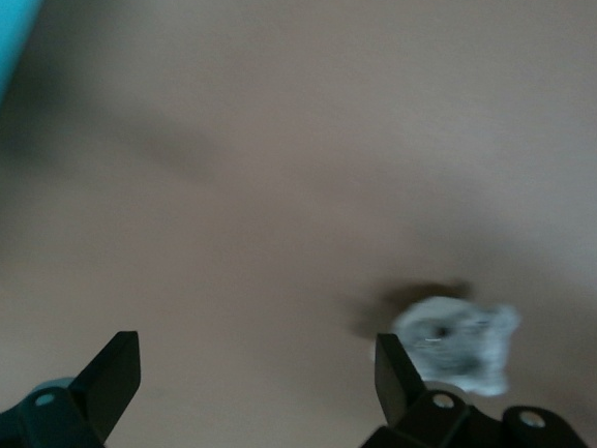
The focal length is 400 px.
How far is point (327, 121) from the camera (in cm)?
33.1
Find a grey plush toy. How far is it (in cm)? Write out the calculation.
Position in the image: (455, 339)
Edge pixels: (445, 381), (460, 299)
Apparent span = √((460 - 445)² + (381 - 299)²) = 83 px
Physical span ≈ 7.8 cm
Depth = focal length · physical span / apparent span = 400 · 7.8 / 83 = 37.6 cm
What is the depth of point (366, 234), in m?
0.36
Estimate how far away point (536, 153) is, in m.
0.34
